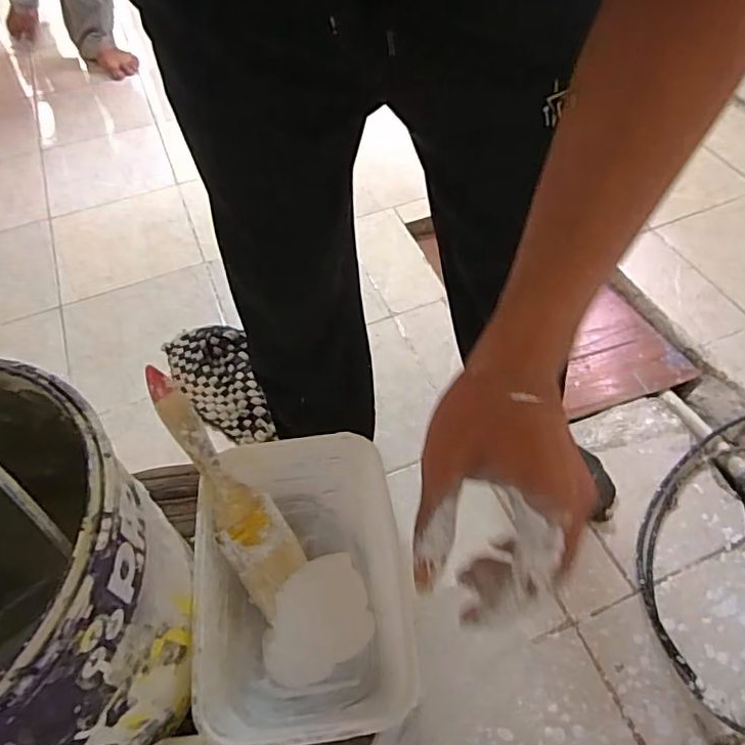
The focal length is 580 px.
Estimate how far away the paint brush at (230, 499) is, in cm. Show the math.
Edge pixels: (147, 366), (282, 588)
Physical size across the line of sight ~ 16.8 cm
Apparent size = sqrt((282 - 147)**2 + (588 - 366)**2) = 260 px
Distance from the camera = focal length * physical size / apparent size = 580 * 16.8 / 260 = 37.5 cm
